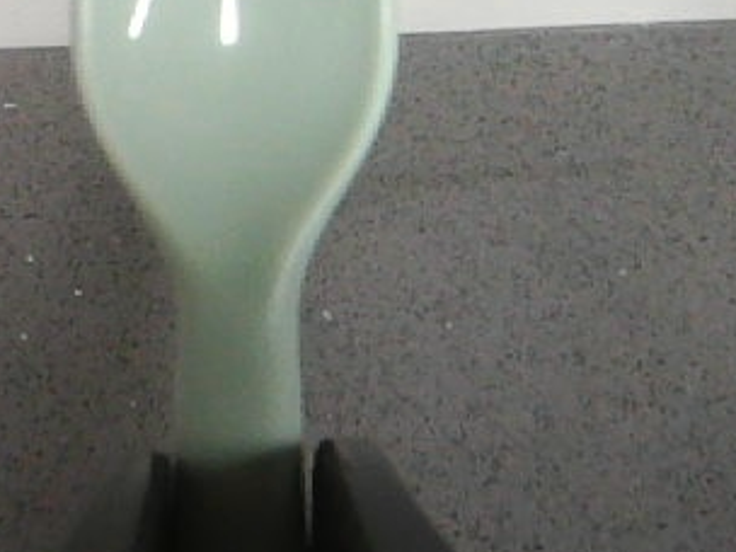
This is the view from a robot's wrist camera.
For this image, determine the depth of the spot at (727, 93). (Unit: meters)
It's roughly 0.564 meters from the lens.
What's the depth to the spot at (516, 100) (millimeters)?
545 millimeters.
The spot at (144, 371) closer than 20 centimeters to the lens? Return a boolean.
false
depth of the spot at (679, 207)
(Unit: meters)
Close to 0.521 meters.
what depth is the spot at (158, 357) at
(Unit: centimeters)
Somewhere near 44.6 centimeters.
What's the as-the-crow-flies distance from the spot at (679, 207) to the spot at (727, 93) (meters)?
approx 0.077 meters
